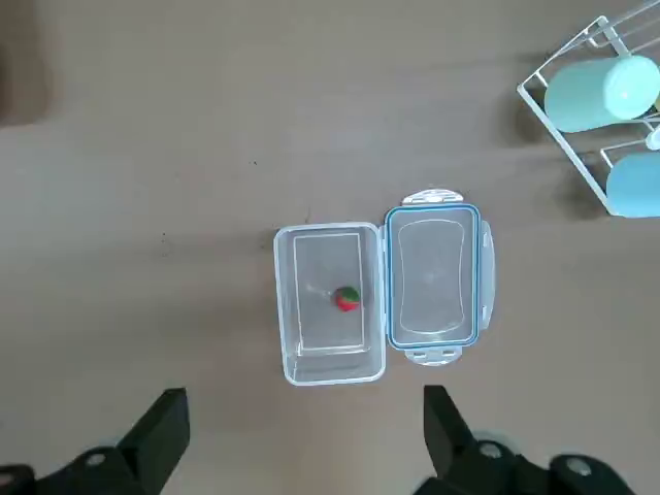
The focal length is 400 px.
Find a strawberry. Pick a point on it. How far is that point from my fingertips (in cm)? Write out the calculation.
Where the fingertips would meet: at (309, 389), depth ≈ 15.6 cm
Strawberry: at (345, 298), depth ≈ 54.1 cm
Ahead = object depth - fingertip depth = 54.1 - 15.6 = 38.5 cm
Right of the fingertips ≈ 2.8 cm
Down from the fingertips ≈ 1.2 cm
Straight-line distance = √(ahead² + right² + down²) = √(38.5² + 2.8² + 1.2²) = 38.6 cm
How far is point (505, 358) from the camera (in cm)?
58.0
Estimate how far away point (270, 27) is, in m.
0.500
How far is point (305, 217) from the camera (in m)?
0.539
